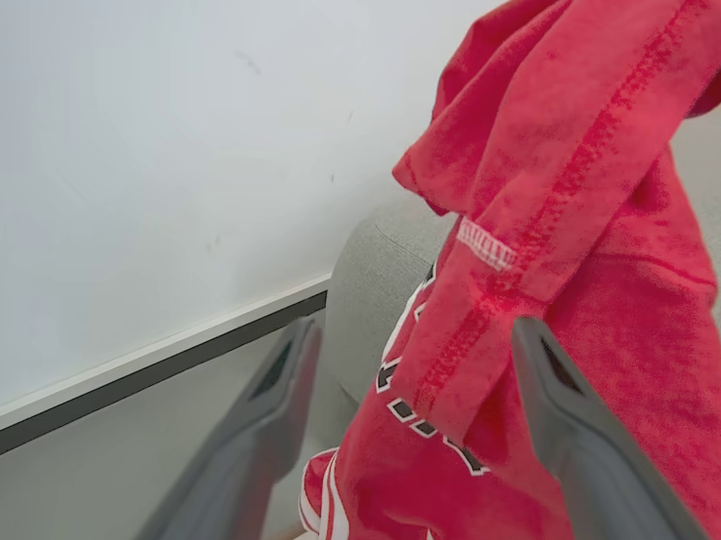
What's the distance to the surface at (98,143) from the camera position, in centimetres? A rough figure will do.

55 centimetres.

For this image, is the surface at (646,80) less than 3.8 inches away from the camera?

Nope.

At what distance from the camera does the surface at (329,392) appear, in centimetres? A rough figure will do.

73 centimetres.

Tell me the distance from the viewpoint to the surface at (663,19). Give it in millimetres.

128 millimetres.

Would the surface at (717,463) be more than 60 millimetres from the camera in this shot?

Yep.

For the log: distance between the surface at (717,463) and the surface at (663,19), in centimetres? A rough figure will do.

13 centimetres.

